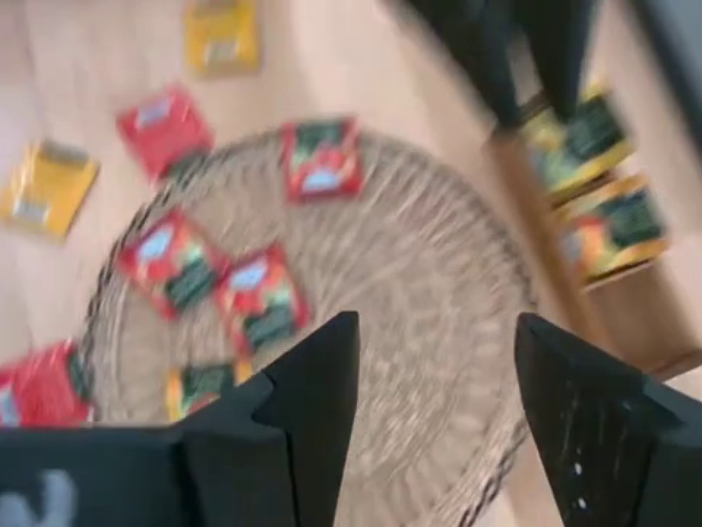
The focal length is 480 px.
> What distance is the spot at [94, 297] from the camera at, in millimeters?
415 millimeters
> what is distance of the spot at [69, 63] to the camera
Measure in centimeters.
46.9 centimeters
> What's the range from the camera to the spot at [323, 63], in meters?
0.463 meters
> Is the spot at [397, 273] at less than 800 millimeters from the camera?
Yep
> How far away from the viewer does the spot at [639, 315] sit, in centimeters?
38.7 centimeters
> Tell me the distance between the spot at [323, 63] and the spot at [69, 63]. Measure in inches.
9.4 inches
